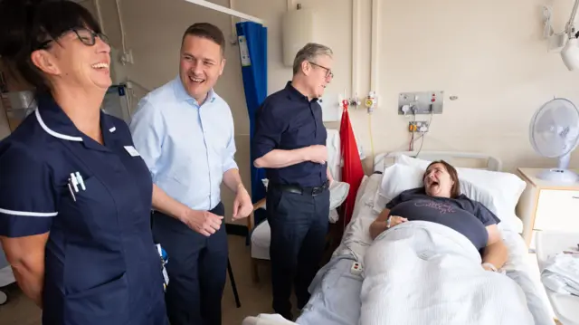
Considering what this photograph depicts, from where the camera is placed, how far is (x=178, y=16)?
301 centimetres

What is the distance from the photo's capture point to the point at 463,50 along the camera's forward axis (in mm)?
2283

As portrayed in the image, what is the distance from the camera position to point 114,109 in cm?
343

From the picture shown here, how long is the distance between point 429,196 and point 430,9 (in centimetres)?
136

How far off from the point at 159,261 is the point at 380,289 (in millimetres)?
762

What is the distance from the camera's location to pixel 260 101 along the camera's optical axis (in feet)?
9.06

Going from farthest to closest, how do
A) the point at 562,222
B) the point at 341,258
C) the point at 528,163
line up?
the point at 528,163
the point at 562,222
the point at 341,258

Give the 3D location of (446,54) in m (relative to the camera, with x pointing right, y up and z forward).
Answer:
(1.14, 0.78, 2.33)

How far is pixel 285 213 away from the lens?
1.72 meters

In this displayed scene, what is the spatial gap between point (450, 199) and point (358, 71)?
123cm

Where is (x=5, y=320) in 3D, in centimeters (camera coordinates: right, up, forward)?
(-193, -108, 218)

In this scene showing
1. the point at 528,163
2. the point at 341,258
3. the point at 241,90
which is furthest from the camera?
the point at 241,90

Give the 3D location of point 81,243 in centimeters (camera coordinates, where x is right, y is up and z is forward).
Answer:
(-53, -20, 81)

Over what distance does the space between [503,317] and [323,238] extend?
3.40 ft

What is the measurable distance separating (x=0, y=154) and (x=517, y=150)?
2.81 meters

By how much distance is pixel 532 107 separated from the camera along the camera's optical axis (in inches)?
87.9

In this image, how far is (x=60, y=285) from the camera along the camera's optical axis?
79 cm

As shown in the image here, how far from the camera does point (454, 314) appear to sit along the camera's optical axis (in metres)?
1.01

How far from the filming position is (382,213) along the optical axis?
6.56 feet

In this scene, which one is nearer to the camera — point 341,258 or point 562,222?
point 341,258

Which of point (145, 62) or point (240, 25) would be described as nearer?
point (240, 25)

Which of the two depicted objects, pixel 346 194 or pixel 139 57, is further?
pixel 139 57

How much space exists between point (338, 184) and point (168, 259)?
149 cm
